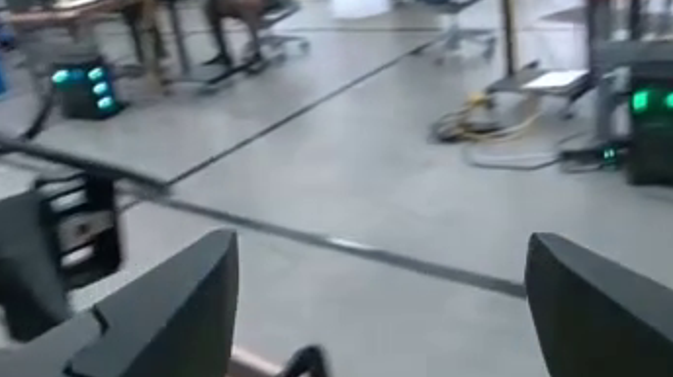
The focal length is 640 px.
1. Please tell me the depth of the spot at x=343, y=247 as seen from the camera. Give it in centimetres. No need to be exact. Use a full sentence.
The z-distance from the camera to the spot at x=343, y=247 is 278 centimetres.
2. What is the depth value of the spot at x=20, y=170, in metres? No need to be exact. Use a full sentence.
In camera coordinates, the spot at x=20, y=170 has a depth of 4.10 metres.
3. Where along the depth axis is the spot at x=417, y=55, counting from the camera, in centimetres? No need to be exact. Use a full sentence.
The estimated depth of the spot at x=417, y=55 from the camera is 560 centimetres.
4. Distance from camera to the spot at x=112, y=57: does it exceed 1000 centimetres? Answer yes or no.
No.
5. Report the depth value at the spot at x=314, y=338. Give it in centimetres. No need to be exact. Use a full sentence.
Relative to the camera, the spot at x=314, y=338 sits at a depth of 222 centimetres.
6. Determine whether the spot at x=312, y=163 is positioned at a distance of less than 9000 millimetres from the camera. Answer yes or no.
Yes.
